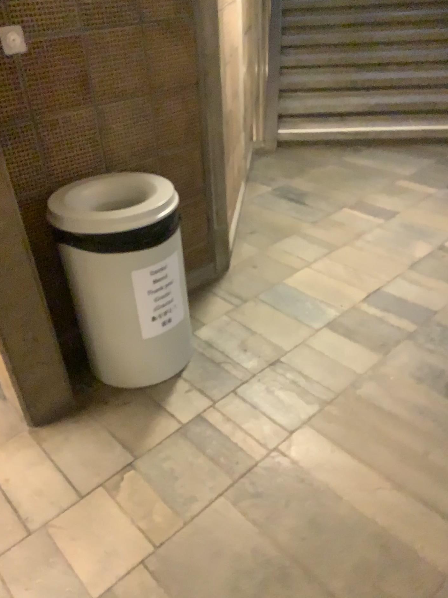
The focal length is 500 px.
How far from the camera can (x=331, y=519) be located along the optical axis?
58.4 inches

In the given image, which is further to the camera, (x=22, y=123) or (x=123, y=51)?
(x=123, y=51)

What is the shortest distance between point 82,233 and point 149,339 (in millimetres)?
472

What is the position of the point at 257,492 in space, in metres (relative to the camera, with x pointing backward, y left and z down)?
(-1.57, -0.10, 0.60)

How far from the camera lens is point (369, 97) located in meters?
4.60

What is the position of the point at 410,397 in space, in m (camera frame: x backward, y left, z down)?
(-1.87, -0.69, 0.36)

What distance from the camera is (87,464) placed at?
5.57ft

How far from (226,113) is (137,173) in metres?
1.08

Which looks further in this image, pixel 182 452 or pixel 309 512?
pixel 182 452

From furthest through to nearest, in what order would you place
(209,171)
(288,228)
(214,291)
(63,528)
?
(288,228)
(214,291)
(209,171)
(63,528)

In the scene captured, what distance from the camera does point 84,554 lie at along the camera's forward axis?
1.43 meters

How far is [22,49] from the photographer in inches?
63.6

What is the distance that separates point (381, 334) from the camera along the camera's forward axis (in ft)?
7.24

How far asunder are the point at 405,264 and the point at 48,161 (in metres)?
1.86

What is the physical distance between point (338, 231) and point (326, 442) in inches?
65.2

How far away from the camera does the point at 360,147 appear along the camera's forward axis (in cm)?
436

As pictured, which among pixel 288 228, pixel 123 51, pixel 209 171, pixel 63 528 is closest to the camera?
pixel 63 528

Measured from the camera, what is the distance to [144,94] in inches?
79.1

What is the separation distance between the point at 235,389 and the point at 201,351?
280mm

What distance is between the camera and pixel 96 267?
171cm

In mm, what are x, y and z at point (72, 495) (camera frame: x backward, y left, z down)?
(-1598, 480, 622)

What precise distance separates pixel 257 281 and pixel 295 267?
0.25m

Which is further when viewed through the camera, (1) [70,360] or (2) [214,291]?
(2) [214,291]
